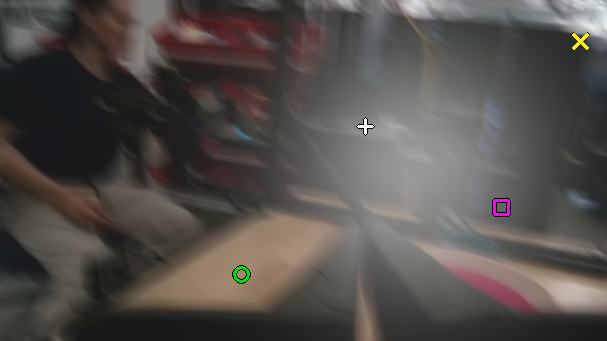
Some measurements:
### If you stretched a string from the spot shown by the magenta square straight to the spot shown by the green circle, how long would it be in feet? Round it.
About 8 feet

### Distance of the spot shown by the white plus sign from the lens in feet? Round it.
About 4 feet

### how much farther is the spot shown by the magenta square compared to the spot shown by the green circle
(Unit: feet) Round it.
About 6 feet

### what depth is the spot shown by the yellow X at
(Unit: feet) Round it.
About 7 feet

